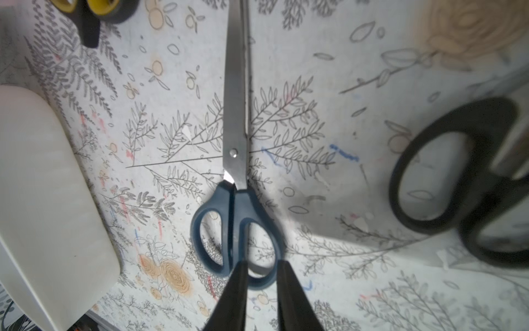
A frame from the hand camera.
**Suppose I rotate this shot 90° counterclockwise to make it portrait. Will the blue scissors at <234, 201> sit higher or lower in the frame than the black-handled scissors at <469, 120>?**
lower

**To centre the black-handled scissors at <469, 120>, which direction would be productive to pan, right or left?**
right

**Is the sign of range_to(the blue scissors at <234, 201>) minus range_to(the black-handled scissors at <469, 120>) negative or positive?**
positive

